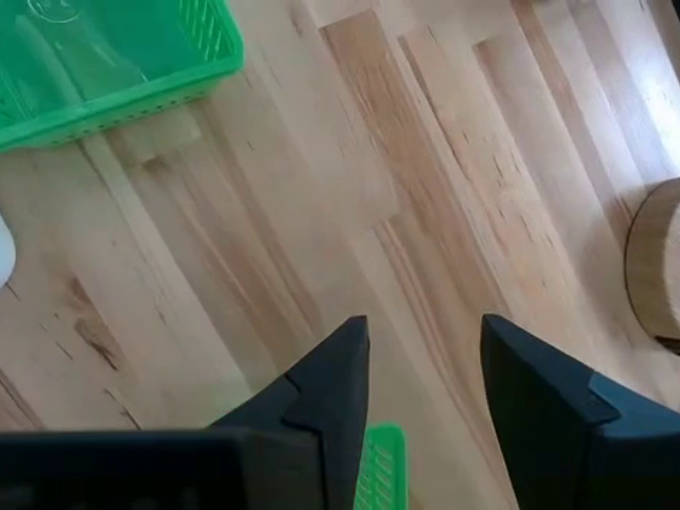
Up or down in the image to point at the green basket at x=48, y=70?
up
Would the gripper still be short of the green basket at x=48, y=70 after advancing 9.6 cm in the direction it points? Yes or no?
yes
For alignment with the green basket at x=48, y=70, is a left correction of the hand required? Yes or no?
yes
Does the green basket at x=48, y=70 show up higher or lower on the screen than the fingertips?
higher
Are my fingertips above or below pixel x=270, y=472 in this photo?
above
